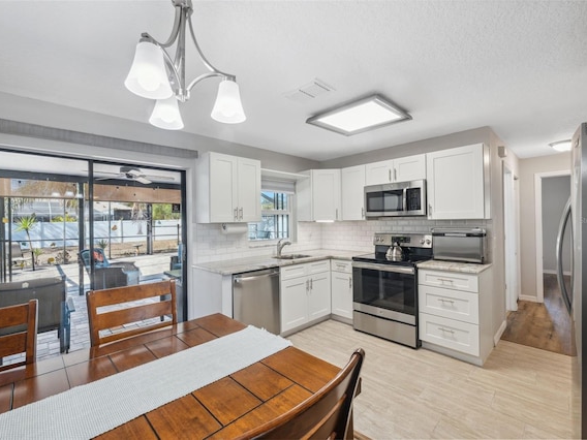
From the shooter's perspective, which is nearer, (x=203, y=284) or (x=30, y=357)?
(x=30, y=357)

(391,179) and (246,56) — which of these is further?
(391,179)

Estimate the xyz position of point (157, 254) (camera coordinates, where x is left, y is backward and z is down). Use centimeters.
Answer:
(146, -304, 37)

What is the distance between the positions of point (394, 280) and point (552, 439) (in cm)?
162

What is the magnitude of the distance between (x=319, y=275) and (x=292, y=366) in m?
2.66

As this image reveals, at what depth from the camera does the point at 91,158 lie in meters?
2.57

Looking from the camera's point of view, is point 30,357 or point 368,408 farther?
point 368,408

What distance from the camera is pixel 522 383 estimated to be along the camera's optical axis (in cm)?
244

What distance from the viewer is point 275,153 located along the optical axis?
4.11 metres

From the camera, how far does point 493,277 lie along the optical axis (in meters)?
3.15

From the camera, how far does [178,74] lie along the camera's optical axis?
1.12 m

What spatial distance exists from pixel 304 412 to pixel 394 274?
2.90m

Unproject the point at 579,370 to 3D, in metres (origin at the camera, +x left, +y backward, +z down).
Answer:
(-1.32, -1.36, 0.69)

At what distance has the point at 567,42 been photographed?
165 centimetres

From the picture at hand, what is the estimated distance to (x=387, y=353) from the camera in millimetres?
2978

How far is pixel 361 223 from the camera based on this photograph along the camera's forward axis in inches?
172

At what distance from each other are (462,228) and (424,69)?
1966 millimetres

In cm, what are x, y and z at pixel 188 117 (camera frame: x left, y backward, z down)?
(100, -270, -98)

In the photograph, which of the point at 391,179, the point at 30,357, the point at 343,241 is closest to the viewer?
the point at 30,357

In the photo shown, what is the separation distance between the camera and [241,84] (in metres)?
2.05

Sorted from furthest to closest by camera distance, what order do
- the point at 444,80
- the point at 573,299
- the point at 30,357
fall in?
the point at 444,80 > the point at 573,299 > the point at 30,357

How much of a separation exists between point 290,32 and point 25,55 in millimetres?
1573

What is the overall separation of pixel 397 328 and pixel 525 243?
315 cm
